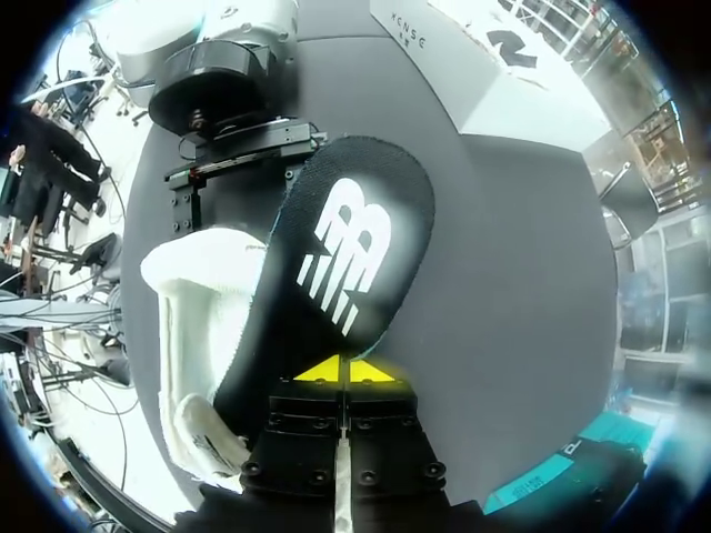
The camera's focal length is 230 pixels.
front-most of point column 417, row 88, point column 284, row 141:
Point column 284, row 141
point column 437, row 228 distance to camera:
0.188m
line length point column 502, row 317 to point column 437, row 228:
0.104m
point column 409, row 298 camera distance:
0.181m
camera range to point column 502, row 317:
0.179m
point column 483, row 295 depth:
0.181m
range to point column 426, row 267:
0.184m
